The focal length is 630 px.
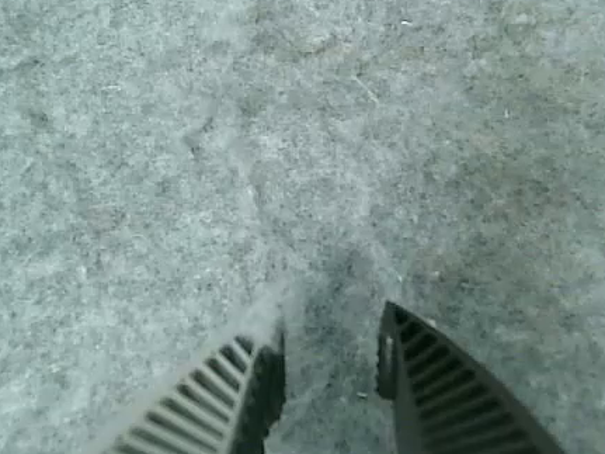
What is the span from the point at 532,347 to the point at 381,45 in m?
0.093

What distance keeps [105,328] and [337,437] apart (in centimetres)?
6.4

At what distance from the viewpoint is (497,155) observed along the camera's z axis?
0.170m

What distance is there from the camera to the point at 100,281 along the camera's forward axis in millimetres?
167

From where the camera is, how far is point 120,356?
0.161 meters

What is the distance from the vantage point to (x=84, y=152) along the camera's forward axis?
0.178 metres

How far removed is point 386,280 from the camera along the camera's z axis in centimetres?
16.2

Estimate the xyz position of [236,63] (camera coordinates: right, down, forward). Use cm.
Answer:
(-1.9, -4.7, 18.3)

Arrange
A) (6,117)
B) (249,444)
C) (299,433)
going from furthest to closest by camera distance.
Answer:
(6,117)
(299,433)
(249,444)

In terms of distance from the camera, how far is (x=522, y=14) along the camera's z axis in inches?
7.17

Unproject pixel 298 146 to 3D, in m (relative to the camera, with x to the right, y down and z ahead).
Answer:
(-0.001, -0.022, 0.174)

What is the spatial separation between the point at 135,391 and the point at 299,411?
0.041 meters

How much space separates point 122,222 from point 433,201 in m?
0.083

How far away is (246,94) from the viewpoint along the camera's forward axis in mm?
180

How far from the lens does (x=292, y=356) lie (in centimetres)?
15.8

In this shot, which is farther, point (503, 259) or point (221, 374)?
point (503, 259)

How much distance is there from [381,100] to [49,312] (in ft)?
0.342

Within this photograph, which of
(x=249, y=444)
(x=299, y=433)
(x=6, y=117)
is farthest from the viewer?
(x=6, y=117)

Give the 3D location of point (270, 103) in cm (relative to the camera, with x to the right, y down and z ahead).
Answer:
(-0.9, -3.5, 17.9)

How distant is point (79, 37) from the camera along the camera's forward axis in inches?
7.43

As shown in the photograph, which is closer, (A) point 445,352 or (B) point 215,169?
(A) point 445,352

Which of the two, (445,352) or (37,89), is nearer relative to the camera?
(445,352)

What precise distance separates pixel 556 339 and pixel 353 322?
0.051 m
